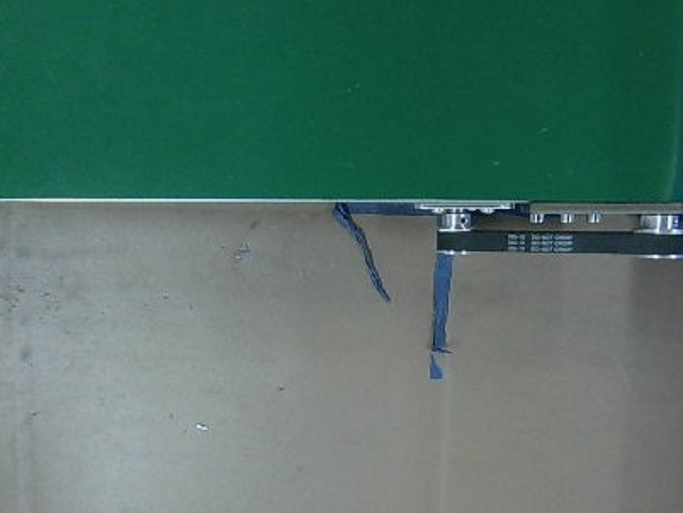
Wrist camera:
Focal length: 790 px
The point at x=112, y=498 appears at a camera distance of 47.6 centimetres.
Between the point at x=79, y=265 and the point at x=590, y=14, the one more in the foreground is the point at x=590, y=14.
The point at x=284, y=247 and the point at x=112, y=498 sit about 18.5 centimetres from each other.
Measured from the camera, the point at x=284, y=247 is 46.2 centimetres away.
The camera sees the point at x=235, y=252 at a depth of 46.3 centimetres.
From where the picture was taken, the point at x=561, y=450 is about 46.4 centimetres away.
